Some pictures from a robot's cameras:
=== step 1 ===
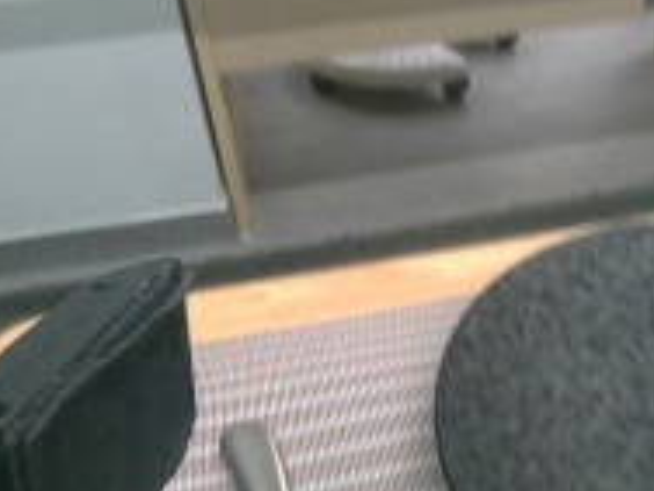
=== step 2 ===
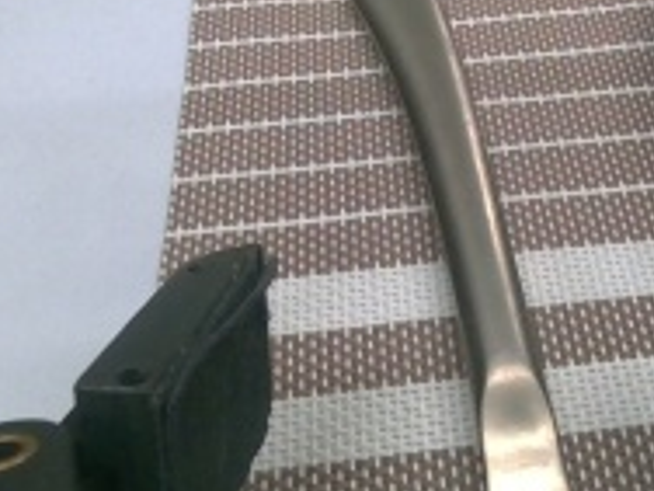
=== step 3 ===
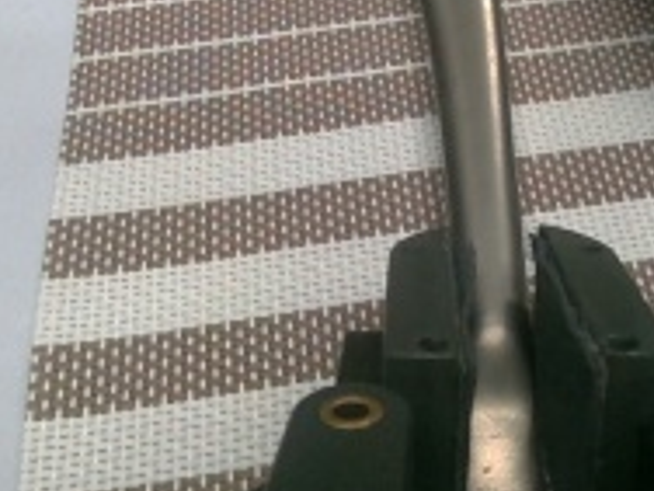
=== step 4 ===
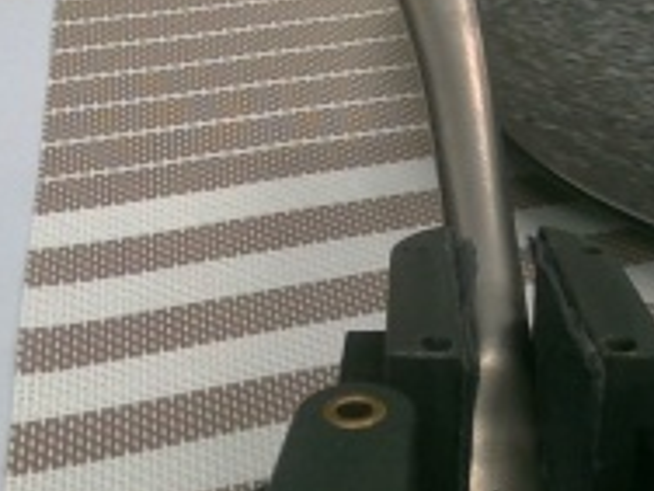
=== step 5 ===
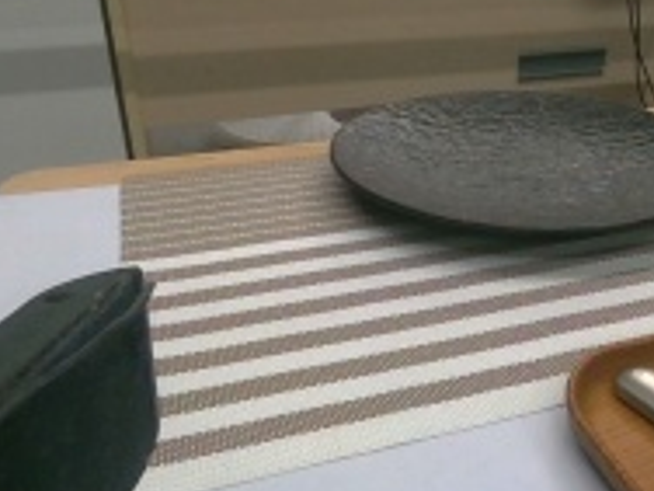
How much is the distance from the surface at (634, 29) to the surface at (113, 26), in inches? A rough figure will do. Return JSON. {"answer_in": 42}
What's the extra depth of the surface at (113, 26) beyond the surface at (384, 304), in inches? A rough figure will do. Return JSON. {"answer_in": 42}
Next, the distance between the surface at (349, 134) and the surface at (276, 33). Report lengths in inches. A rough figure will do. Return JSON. {"answer_in": 42}
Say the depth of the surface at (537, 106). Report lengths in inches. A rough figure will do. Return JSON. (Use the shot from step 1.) {"answer_in": 69}
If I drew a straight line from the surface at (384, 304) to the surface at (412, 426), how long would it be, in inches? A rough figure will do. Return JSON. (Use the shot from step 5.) {"answer_in": 3}
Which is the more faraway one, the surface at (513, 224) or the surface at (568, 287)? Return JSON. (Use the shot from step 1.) {"answer": "surface at (513, 224)"}
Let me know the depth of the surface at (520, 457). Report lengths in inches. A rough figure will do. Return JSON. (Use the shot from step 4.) {"answer_in": 3}
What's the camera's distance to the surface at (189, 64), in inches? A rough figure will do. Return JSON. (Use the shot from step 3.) {"answer_in": 6}
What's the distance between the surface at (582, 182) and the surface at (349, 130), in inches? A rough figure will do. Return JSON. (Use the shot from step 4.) {"answer_in": 3}
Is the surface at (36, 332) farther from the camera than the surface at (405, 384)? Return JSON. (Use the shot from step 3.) {"answer": true}
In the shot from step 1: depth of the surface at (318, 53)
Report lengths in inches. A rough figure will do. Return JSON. {"answer_in": 51}
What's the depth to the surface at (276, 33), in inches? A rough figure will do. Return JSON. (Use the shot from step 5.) {"answer_in": 57}
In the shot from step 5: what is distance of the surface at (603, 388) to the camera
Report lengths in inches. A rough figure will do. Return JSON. {"answer_in": 9}
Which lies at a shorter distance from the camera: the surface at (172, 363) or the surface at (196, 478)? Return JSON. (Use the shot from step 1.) {"answer": "surface at (172, 363)"}
